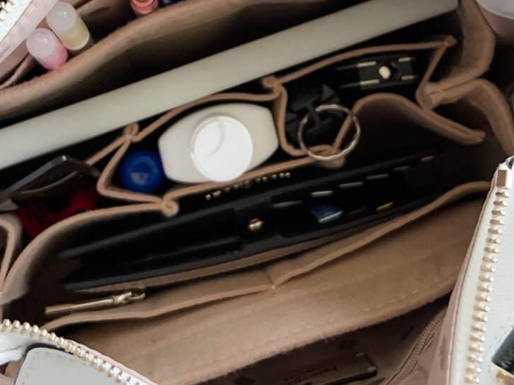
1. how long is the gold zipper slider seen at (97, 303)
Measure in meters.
End to end, the gold zipper slider seen at (97, 303) spans about 0.045 meters.
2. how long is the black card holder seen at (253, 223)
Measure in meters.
End to end, the black card holder seen at (253, 223) spans about 0.170 meters.
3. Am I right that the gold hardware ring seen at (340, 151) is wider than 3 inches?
no
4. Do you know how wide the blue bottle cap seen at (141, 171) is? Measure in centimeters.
A gripper closing on the blue bottle cap seen at (141, 171) needs an opening of about 2.0 centimeters.
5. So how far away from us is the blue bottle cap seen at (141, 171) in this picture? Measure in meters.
The blue bottle cap seen at (141, 171) appears at a camera distance of 0.441 meters.
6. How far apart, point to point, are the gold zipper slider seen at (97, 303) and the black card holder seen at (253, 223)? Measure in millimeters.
The gold zipper slider seen at (97, 303) and the black card holder seen at (253, 223) sit about 79 millimeters from each other.
